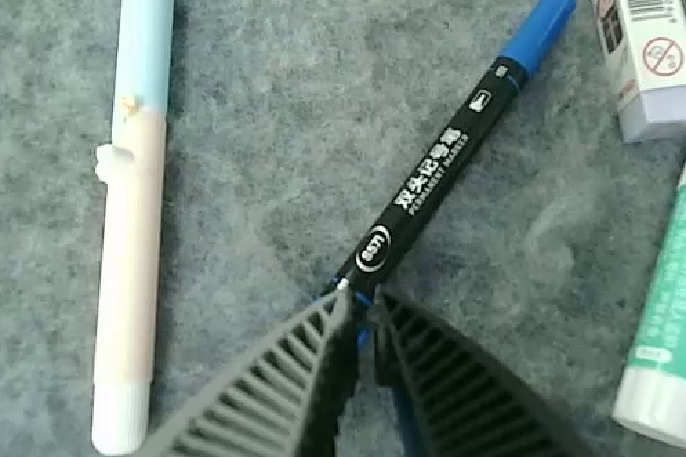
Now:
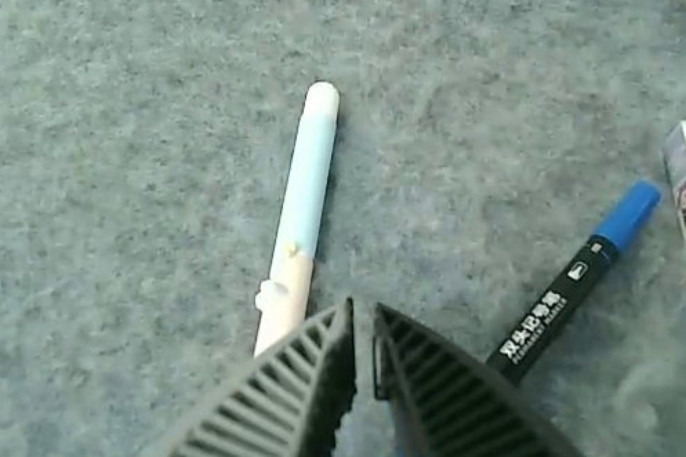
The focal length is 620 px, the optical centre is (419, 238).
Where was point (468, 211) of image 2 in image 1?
[351, 41]
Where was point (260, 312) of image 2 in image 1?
[105, 185]
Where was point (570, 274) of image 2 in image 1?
[472, 105]
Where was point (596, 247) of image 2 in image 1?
[501, 71]
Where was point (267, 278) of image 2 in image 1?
[108, 142]
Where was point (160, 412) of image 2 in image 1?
[6, 311]
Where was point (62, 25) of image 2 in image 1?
out of view
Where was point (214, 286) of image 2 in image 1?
[50, 159]
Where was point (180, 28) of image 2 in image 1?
out of view
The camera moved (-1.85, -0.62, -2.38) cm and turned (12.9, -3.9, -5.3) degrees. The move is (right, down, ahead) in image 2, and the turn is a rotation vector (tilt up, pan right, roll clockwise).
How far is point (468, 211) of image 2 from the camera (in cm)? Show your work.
Match in image 1: (351, 41)
Lens distortion: small
Corrected for the turn = (351, 41) rotated by (-12.9, 3.9, 5.3) degrees = (407, 184)
Disparity in x = 407 - 468 = -61 px
Pixels from centre = 407 - 419 = -12 px
Depth = (focal length * move right - pixels from centre * move ahead) / disparity = (620 * (-1.85) - (-12) * (-2.38)) / (-61) = (-1147 - 28.56) / (-61) = -1175.56 / (-61) = 19.3 cm
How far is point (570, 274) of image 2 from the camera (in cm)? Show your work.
Match in image 1: (472, 105)
Lens distortion: small
Corrected for the turn = (472, 105) rotated by (-12.9, 3.9, 5.3) degrees = (519, 253)
Disparity in x = 519 - 570 = -51 px
Pixels from centre = 519 - 419 = 100 px
Depth = (focal length * move right - pixels from centre * move ahead) / disparity = (620 * (-1.85) - 100 * (-2.38)) / (-51) = (-1147 - (-238)) / (-51) = -909 / (-51) = 17.8 cm
